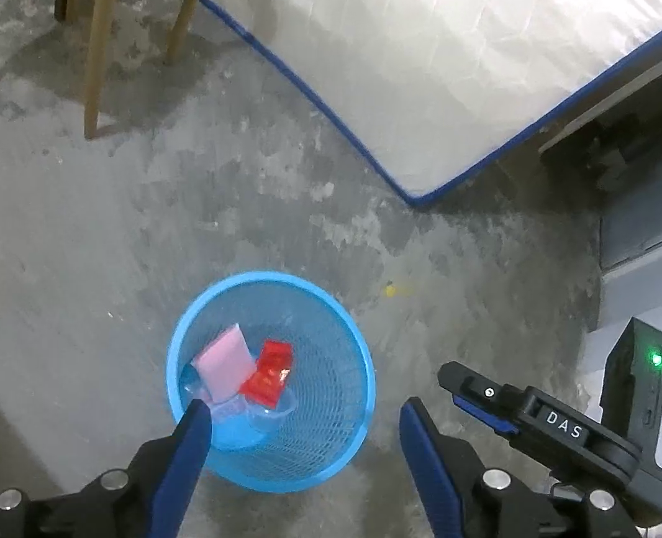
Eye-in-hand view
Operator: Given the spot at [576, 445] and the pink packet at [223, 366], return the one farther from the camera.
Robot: pink packet at [223, 366]
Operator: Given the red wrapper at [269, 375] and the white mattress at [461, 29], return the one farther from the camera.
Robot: white mattress
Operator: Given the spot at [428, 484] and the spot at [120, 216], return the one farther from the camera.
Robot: spot at [120, 216]
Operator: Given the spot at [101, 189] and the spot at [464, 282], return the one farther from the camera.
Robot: spot at [464, 282]
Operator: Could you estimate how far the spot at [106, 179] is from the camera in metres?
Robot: 0.607
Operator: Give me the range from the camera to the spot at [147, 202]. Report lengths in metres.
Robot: 0.634
